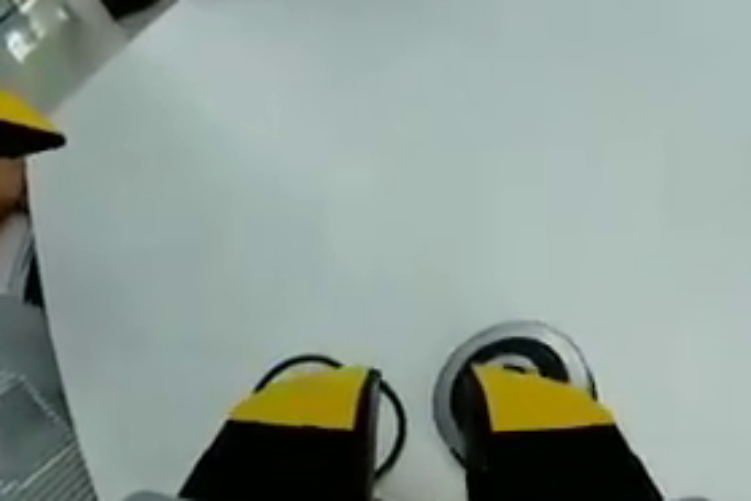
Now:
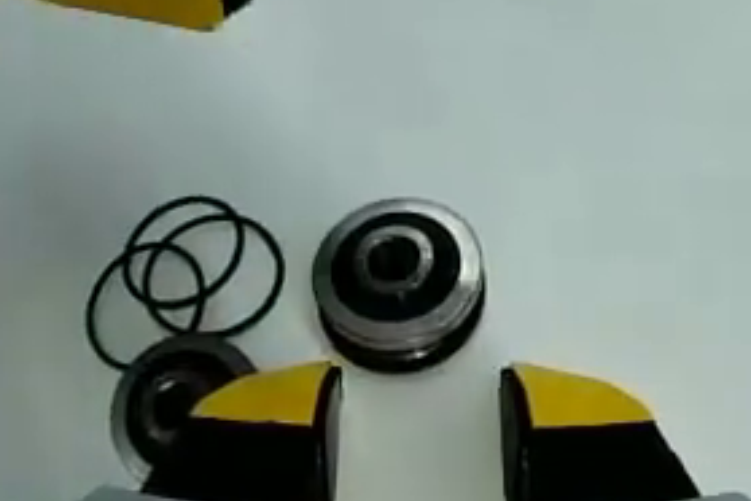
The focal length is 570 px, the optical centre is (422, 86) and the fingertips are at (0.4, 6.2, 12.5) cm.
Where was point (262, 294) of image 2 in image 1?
[392, 436]
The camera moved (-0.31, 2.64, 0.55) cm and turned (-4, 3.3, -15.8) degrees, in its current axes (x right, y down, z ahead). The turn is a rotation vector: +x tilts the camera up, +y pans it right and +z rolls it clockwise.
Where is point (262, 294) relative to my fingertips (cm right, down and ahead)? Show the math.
Same point in image 1: (392, 436)
Lens distortion: too large to triangulate
Depth by eye ~ 15.2 cm
Right of the camera ~ -4.6 cm
Down from the camera ~ 6.0 cm
From the fingertips = (right, down, depth) - fingertips = (-4.6, 6.0, 15.2) - (0.4, 6.2, 12.5) = (-5.0, -0.2, 2.7) cm
Is that point where the fingertips would close? no
